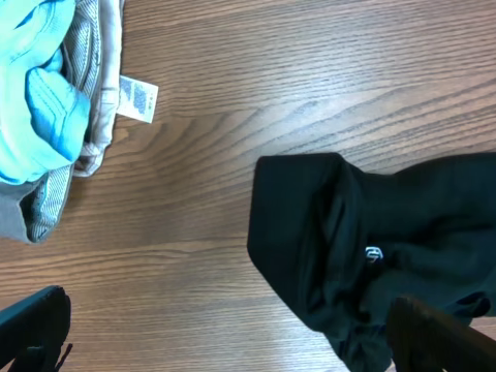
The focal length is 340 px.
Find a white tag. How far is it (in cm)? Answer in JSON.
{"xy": [138, 92], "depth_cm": 32.3}
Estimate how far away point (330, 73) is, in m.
0.31
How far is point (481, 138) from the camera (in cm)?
31.3
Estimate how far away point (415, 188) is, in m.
0.31
